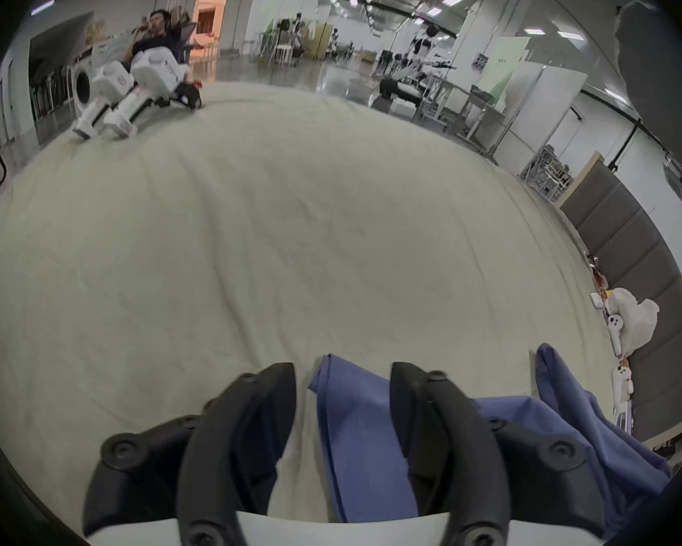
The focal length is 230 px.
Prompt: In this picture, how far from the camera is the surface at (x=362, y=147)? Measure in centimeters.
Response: 38.9 centimeters.

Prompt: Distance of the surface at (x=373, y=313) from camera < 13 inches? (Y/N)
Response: Y.

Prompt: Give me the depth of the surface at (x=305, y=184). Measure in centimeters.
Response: 27.6 centimeters.

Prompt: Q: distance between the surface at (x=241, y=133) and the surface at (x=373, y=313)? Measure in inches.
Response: 14.3 inches.

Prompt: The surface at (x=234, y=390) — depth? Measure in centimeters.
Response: 7.7 centimeters.

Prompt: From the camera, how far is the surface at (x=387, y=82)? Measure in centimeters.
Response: 266.8 centimeters.

